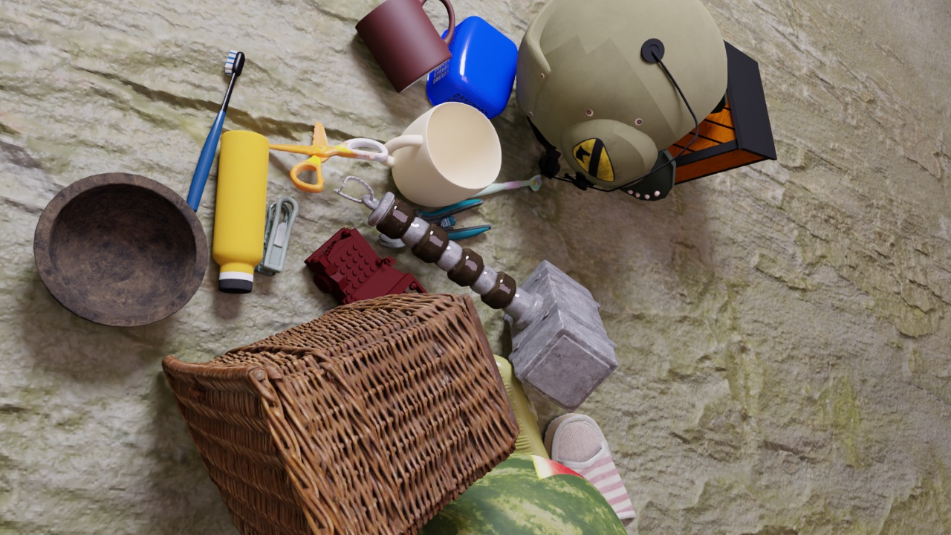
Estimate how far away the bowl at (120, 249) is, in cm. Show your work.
Edge pixels: (33, 249), (207, 249)
True span across the line of sight ≈ 14.0 cm
Apparent span = 207 - 33 = 174 px
Focal length ≈ 680 px
Depth = focal length · true span / apparent span = 680 · 14.0 / 174 = 54.7 cm
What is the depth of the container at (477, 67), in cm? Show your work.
Edge pixels: (479, 16), (458, 102)
True span across the line of sight ≈ 10.5 cm
Apparent span = √((479 - 458)² + (102 - 16)²) = 89 px
Depth = focal length · true span / apparent span = 680 · 10.5 / 89 = 80.2 cm
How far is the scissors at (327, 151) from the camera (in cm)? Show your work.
Edge pixels: (294, 185), (383, 144)
True span across the line of sight ≈ 9.5 cm
Apparent span = √((383 - 294)² + (185 - 144)²) = 98 px
Depth = focal length · true span / apparent span = 680 · 9.5 / 98 = 65.9 cm
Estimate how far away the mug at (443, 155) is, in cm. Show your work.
Edge pixels: (385, 145), (500, 145)
True span across the line of sight ≈ 12.2 cm
Apparent span = 500 - 385 = 115 px
Depth = focal length · true span / apparent span = 680 · 12.2 / 115 = 72.1 cm
